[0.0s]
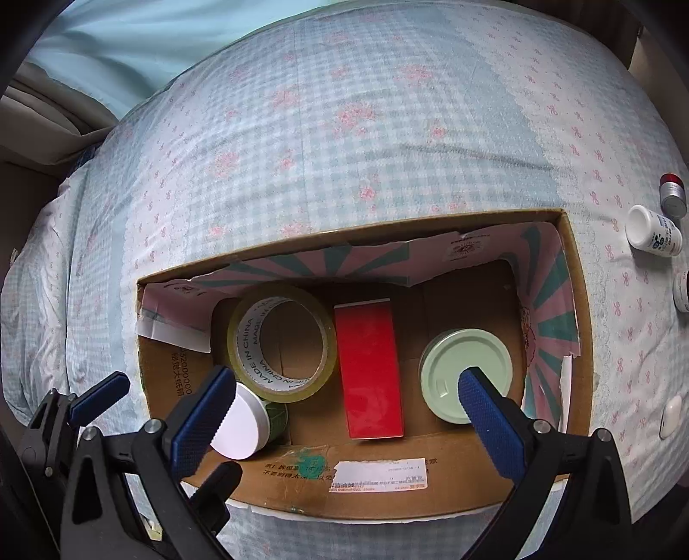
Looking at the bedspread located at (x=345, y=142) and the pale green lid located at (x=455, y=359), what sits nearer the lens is the pale green lid.
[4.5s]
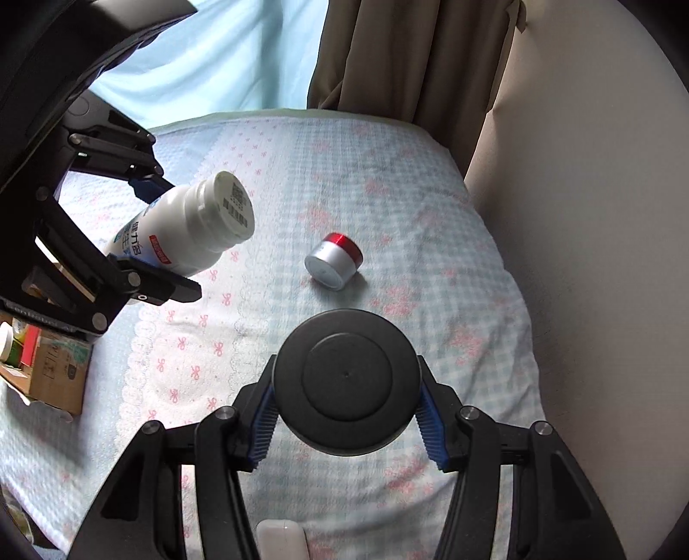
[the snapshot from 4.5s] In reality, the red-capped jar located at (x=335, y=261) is 63 mm wide.
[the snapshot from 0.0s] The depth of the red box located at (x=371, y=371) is 182 mm.
